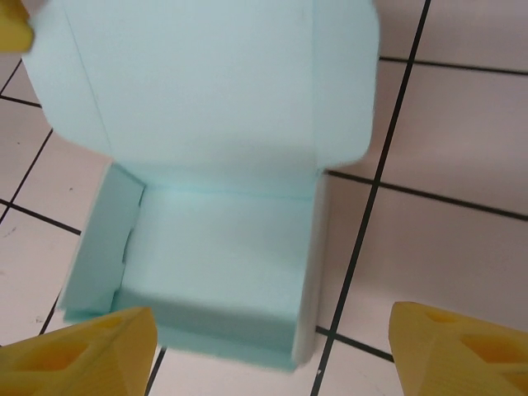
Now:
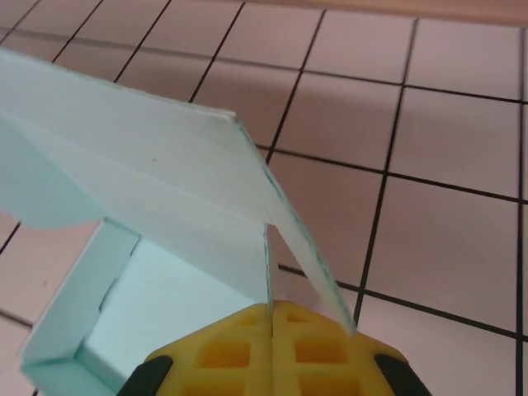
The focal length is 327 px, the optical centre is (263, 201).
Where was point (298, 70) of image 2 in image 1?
out of view
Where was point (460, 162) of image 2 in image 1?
[504, 41]
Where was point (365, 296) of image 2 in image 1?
[379, 189]
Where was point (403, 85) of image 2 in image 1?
out of view
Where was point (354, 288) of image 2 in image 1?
[368, 181]
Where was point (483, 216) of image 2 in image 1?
[526, 99]
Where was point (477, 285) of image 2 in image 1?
[510, 173]
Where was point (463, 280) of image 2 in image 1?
[493, 168]
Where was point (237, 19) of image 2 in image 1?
out of view
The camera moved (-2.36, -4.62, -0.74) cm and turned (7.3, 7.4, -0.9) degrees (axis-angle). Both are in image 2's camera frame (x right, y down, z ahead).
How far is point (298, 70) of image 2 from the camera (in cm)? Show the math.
Same point in image 1: out of view, so can't triangulate
Depth ≈ 33.5 cm
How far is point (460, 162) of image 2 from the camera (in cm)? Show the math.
Same point in image 1: (504, 41)
Lens distortion: small
With the camera's turn undone = (504, 41) rotated by (-7.3, -7.4, 0.9) degrees = (437, 103)
Disparity in y = 103 − 162 = -59 px
Pixels from centre = 103 − 201 = -98 px
Depth = (focal length × move down − pixels from centre × move ahead) / disparity = (327 × (-4.62) − (-98) × (-0.74)) / (-59) = (-1510.74 − 72.52) / (-59) = -1583.26 / (-59) = 26.8 cm
